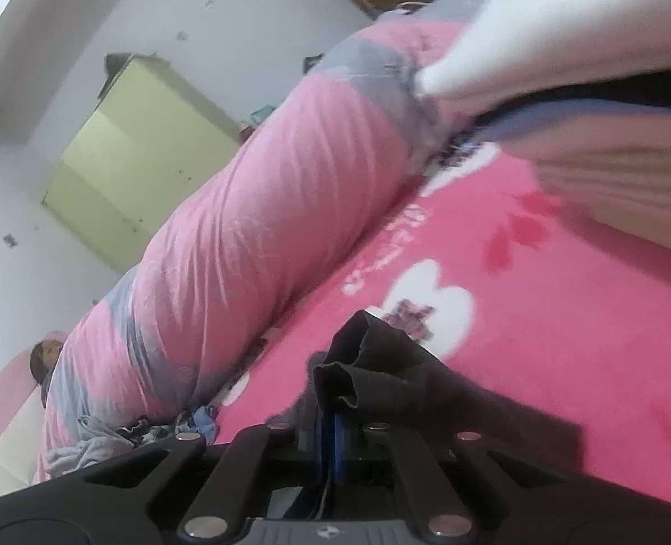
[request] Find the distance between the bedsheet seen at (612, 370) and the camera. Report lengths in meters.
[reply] Approx. 0.218 meters
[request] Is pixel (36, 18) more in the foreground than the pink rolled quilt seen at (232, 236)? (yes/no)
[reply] No
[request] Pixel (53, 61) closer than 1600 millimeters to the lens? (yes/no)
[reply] No
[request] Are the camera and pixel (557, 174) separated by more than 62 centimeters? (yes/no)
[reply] No
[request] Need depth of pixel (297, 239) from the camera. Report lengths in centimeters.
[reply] Approx. 66.5 centimeters
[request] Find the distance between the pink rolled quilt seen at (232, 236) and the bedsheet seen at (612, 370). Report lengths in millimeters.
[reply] Approx. 553 millimeters
